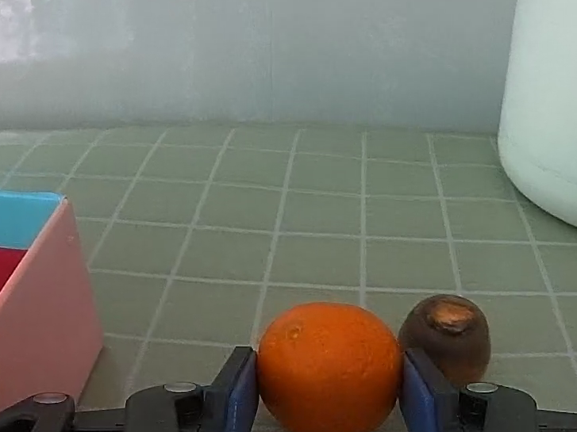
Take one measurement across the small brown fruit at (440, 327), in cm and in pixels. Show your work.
True size ~ 2.7 cm
Edges: (413, 308), (489, 361)
Apparent size = sqrt((489 - 413)**2 + (361 - 308)**2) = 93 px
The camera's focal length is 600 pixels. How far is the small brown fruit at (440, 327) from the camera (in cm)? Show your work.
Distance from the camera = focal length * true size / apparent size = 600 * 2.7 / 93 = 17.4 cm
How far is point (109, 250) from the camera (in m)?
0.234
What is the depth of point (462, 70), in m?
0.339
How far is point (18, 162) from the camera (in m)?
0.301
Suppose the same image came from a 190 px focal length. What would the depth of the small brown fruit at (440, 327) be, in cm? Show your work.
Distance from the camera = focal length * true size / apparent size = 190 * 2.7 / 93 = 5.5 cm
